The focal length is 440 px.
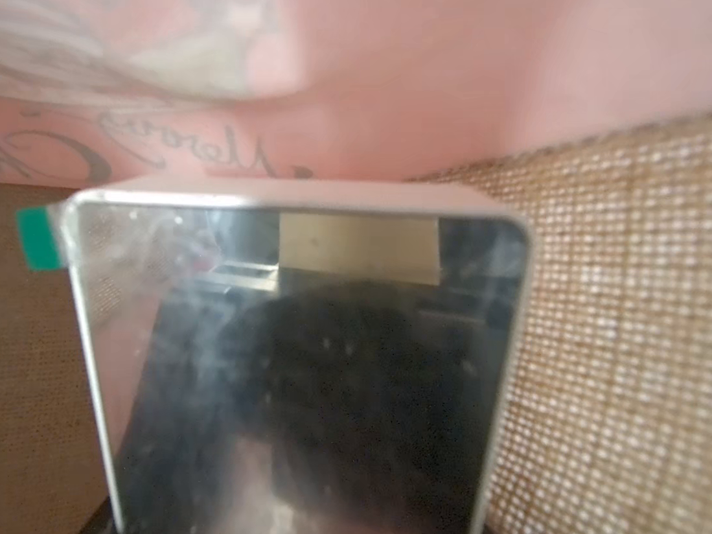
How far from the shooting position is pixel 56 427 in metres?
0.162

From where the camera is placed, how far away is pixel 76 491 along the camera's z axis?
0.165 meters

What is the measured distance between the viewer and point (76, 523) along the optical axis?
165mm

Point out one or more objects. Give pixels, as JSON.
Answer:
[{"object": "alarm clock", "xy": [302, 396]}, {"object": "burlap walls", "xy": [684, 354]}]

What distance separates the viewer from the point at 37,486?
0.517 feet

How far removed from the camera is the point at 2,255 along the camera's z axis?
0.495ft

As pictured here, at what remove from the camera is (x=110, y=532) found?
73mm

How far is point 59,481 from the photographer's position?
16.2cm

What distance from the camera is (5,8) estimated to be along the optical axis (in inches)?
2.33
